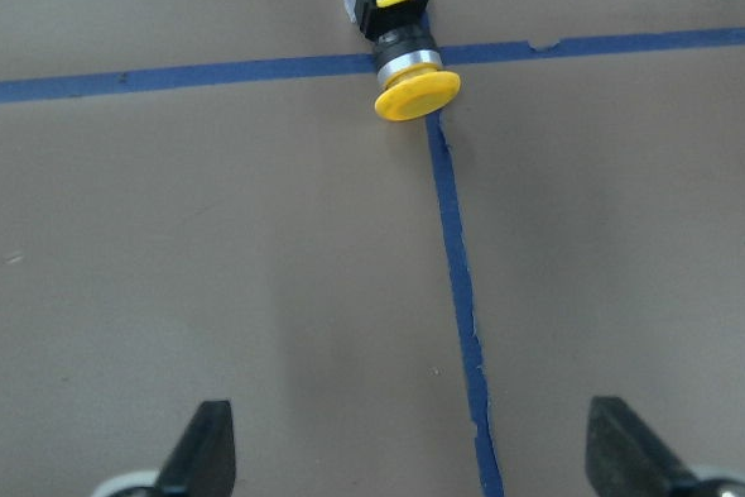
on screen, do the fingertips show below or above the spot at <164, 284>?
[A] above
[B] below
B
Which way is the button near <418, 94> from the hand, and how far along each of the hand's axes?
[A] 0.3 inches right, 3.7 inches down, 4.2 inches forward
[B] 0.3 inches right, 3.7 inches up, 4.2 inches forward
B
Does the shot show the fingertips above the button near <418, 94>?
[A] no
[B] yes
A
